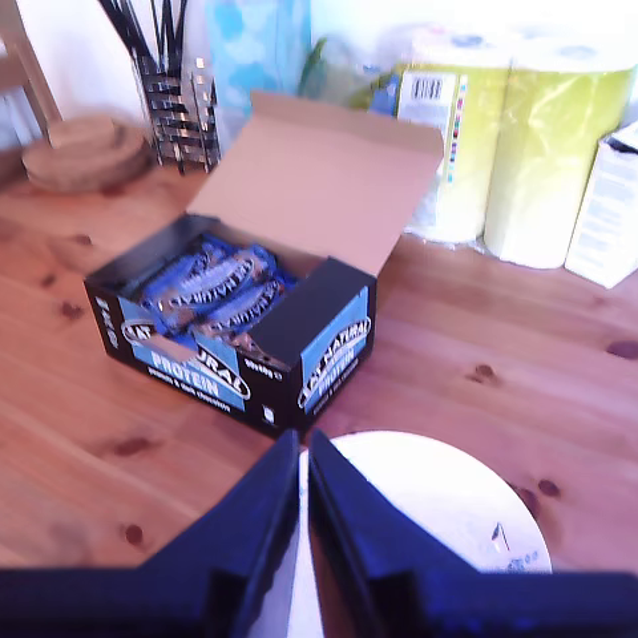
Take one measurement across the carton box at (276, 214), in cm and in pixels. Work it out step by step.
True span ≈ 32.8 cm
Opposite edges: (189, 395), (329, 105)
Apparent span = √((329 − 189)² + (395 − 105)²) = 322 px
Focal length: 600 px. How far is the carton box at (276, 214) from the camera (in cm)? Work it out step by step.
Depth = focal length × true span / apparent span = 600 × 32.8 / 322 = 61.1 cm
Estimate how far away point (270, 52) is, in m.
0.728
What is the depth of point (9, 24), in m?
1.045
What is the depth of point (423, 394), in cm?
53.7
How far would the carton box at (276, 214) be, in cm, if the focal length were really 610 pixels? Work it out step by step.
Depth = focal length × true span / apparent span = 610 × 32.8 / 322 = 62.1 cm
